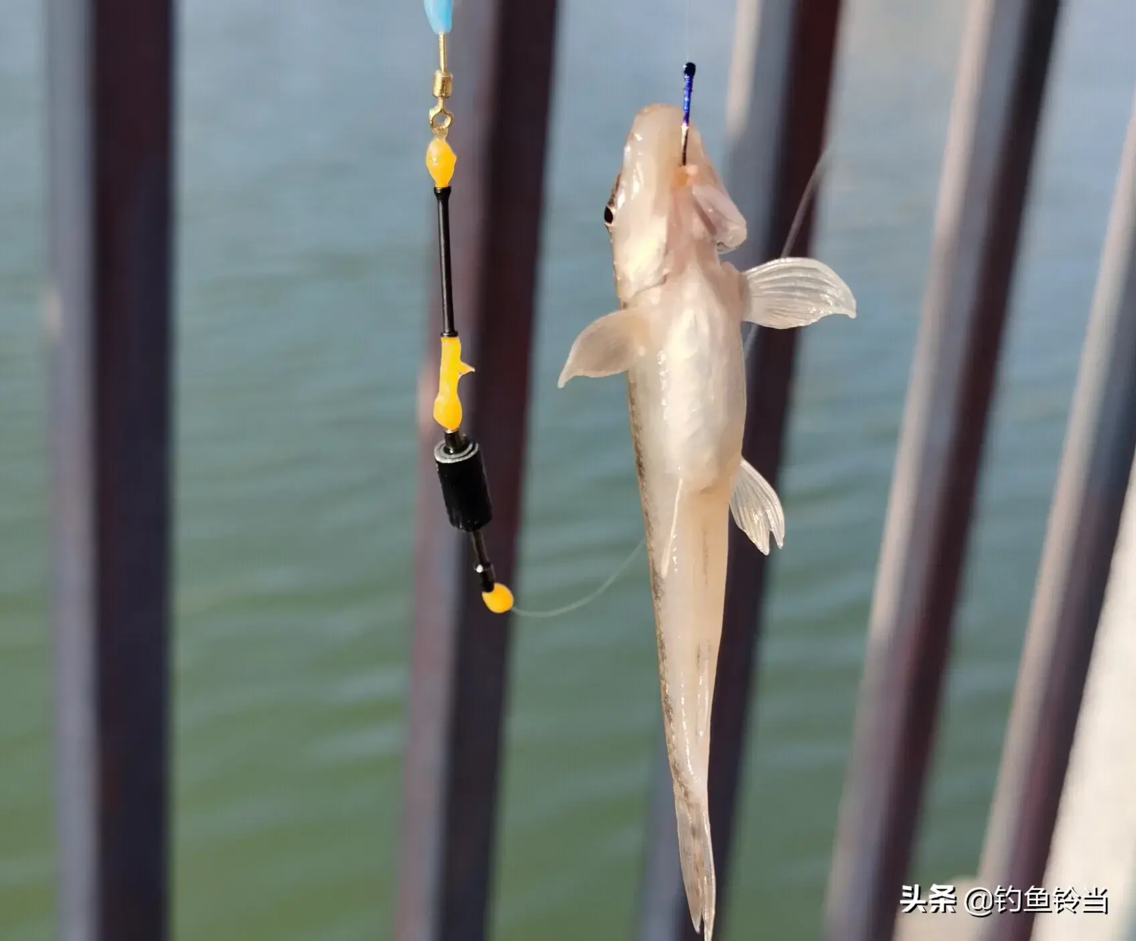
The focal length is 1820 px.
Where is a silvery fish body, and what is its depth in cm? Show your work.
Pixel: (691, 423)
Opposite edges: (680, 110), (708, 940)
Span in the image = sqrt((708 - 680)^2 + (940 - 110)^2) = 830 px
Real span ≈ 10.0 cm
Depth = focal length * real span / span in the image = 1820 * 10.0 / 830 = 21.9 cm
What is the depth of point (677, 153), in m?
0.211
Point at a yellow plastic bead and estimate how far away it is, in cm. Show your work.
Pixel: (450, 384)
Opposite edges: (447, 429), (452, 336)
Span in the image = sqrt((452 - 447)^2 + (429 - 336)^2) = 93 px
Real span ≈ 1.1 cm
Depth = focal length * real span / span in the image = 1820 * 1.1 / 93 = 21.5 cm
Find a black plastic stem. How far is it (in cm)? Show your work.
Pixel: (445, 259)
Opposite edges: (442, 186), (449, 336)
Span in the image = sqrt((449 - 442)^2 + (336 - 186)^2) = 150 px
Real span ≈ 1.8 cm
Depth = focal length * real span / span in the image = 1820 * 1.8 / 150 = 21.8 cm
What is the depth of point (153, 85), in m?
0.212
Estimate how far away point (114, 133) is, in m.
0.211
